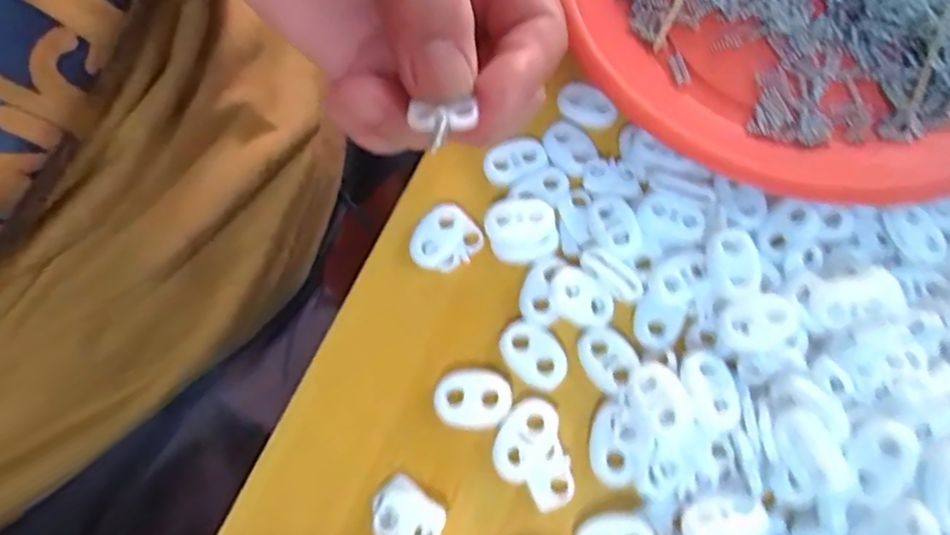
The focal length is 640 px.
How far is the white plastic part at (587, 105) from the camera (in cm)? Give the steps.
Opposite edges: (558, 92), (614, 123)
True span ~ 2.3 cm
Span in pixels = sqrt((614 - 558)**2 + (123 - 92)**2) = 64 px
Distance = focal length * true span / span in pixels = 640 * 2.3 / 64 = 23.0 cm
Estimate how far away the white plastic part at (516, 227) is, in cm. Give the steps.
Opposite edges: (484, 231), (558, 231)
True span ~ 2.3 cm
Span in pixels = 558 - 484 = 74 px
Distance = focal length * true span / span in pixels = 640 * 2.3 / 74 = 19.9 cm
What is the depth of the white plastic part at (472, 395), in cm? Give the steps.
Opposite edges: (432, 399), (512, 399)
True span ~ 2.3 cm
Span in pixels = 512 - 432 = 80 px
Distance = focal length * true span / span in pixels = 640 * 2.3 / 80 = 18.4 cm
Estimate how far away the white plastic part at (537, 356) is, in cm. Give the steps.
Opposite edges: (506, 327), (562, 383)
True span ~ 2.3 cm
Span in pixels = sqrt((562 - 506)**2 + (383 - 327)**2) = 79 px
Distance = focal length * true span / span in pixels = 640 * 2.3 / 79 = 18.6 cm
